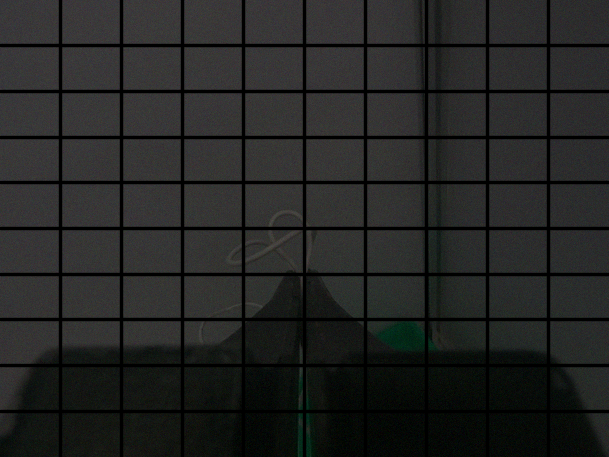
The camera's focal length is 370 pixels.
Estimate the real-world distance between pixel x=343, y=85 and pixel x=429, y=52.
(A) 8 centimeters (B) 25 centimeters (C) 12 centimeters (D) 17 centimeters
(C) 12 centimeters
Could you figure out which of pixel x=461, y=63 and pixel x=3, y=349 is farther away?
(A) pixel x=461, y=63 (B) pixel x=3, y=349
(B) pixel x=3, y=349
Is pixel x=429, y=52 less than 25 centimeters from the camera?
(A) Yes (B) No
(B) No
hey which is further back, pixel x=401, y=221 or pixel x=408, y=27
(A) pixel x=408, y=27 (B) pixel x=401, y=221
(B) pixel x=401, y=221
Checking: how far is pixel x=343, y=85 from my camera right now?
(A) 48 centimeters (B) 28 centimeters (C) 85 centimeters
(A) 48 centimeters
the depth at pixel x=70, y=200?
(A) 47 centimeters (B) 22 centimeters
(A) 47 centimeters
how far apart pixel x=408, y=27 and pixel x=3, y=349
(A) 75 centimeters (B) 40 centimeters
(A) 75 centimeters
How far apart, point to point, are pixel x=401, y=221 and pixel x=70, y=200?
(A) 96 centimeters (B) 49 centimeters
(B) 49 centimeters
